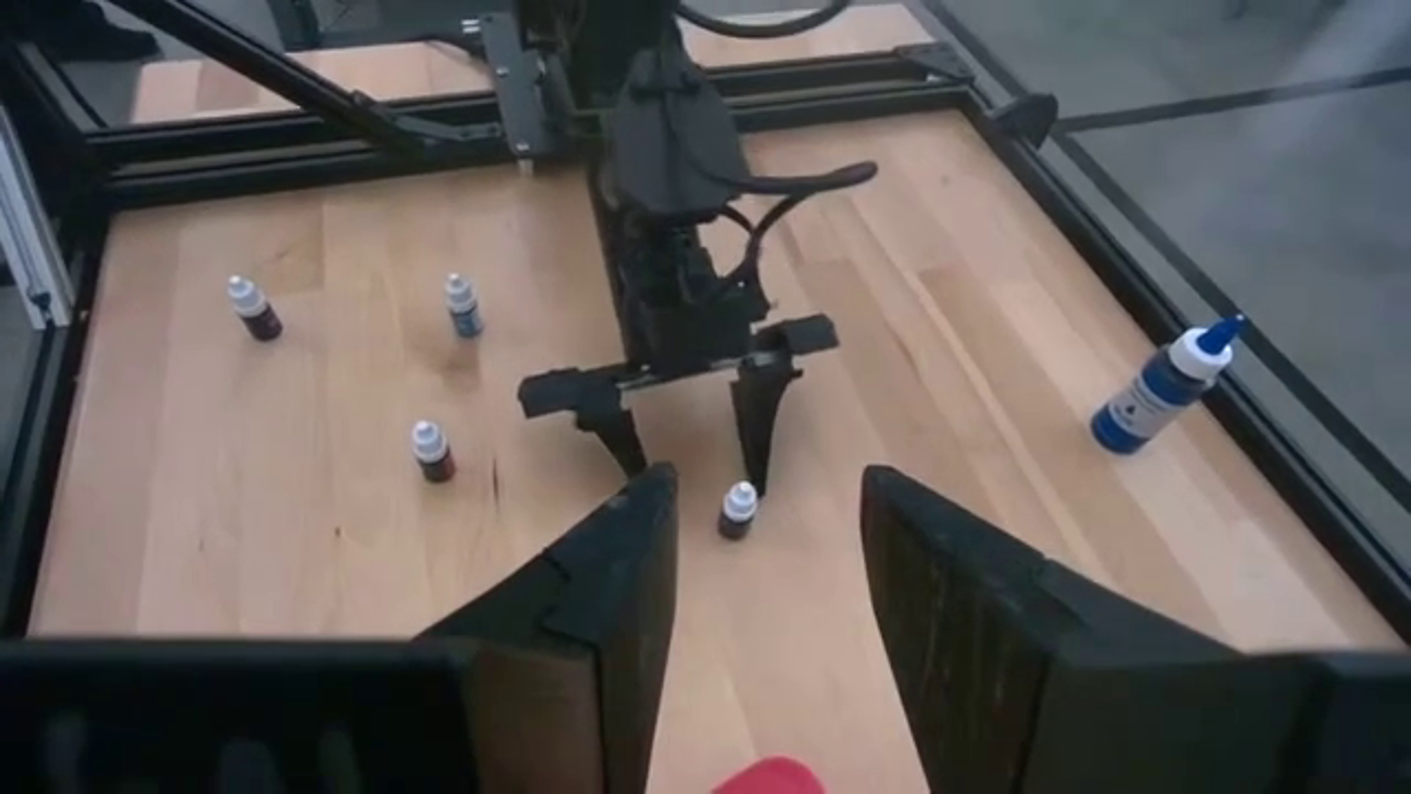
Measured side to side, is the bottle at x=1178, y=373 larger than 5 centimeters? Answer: nope
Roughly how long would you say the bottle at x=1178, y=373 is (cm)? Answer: 11.0 centimeters
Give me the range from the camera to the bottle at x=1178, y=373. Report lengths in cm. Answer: 41.1 centimeters
